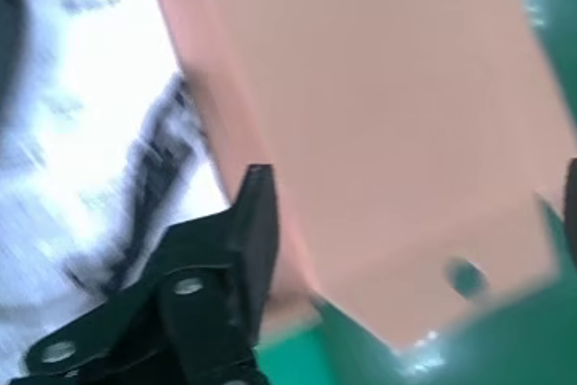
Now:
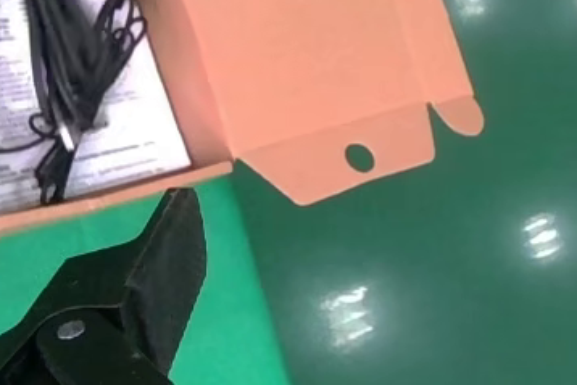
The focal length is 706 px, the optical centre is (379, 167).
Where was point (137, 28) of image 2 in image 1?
[193, 136]
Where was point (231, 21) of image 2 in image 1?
[299, 126]
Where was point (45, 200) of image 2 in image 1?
hidden
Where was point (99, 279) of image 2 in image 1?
on the gripper
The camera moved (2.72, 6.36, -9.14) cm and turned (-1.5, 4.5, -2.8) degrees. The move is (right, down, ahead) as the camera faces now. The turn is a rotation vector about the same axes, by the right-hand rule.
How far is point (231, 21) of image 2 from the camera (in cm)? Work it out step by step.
In image 1: (299, 126)
Lens distortion: small
With the camera's turn undone = (299, 126) rotated by (1.5, -4.5, 2.8) degrees = (245, 102)
Shift in y = 102 - 21 = 81 px
Pixels from centre = 102 - 167 = -65 px
Depth = (focal length · move down - pixels from centre · move ahead) / shift = (706 · 6.36 - (-65) · (-9.14)) / 81 = (4490.16 - 594.1) / 81 = 3896.06 / 81 = 48.1 cm
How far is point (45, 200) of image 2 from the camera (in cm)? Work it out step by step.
In image 1: hidden, so can't triangulate
Estimated depth ≈ 41.6 cm
